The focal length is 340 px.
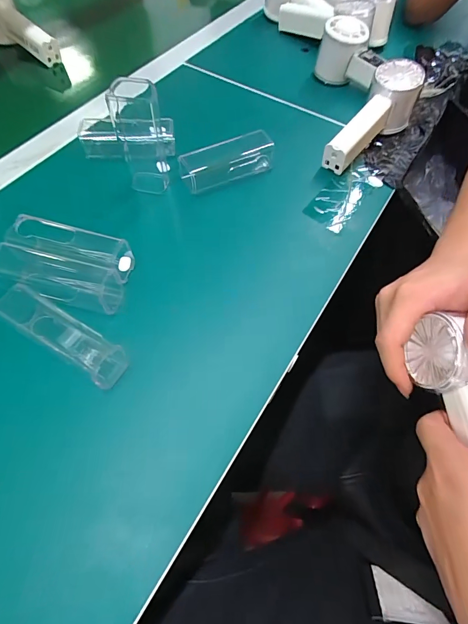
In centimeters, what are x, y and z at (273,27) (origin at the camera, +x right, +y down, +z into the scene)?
(6.4, -47.4, 55.4)

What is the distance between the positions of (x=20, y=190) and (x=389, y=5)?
566mm

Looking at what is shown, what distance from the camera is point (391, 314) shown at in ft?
0.832

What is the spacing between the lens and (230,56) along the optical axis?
53.2cm

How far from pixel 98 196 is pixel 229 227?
0.484 feet

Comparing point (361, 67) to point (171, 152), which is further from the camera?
point (361, 67)

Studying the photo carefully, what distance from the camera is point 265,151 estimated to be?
0.364 metres

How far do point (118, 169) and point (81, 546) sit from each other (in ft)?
1.197

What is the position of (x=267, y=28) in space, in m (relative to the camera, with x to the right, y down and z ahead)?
(0.055, -0.473, 0.555)

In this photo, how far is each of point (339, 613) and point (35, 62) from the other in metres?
0.785

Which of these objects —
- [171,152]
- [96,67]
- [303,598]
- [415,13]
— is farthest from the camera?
[96,67]

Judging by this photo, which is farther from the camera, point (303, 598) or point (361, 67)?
point (361, 67)

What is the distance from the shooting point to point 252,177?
0.373 m

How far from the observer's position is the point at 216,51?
531mm

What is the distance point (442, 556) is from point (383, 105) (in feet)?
1.384

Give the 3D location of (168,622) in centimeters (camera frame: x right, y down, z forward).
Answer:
(-5.0, 23.4, 26.2)

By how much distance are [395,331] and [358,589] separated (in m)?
0.232

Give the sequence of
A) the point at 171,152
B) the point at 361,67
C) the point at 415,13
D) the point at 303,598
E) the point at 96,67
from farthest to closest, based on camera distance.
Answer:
1. the point at 96,67
2. the point at 415,13
3. the point at 361,67
4. the point at 171,152
5. the point at 303,598

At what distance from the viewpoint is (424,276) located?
0.254m

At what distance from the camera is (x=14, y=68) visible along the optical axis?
539 millimetres

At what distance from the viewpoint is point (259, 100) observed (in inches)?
18.27

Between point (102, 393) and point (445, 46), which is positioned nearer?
point (102, 393)

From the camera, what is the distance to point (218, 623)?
0.880 ft
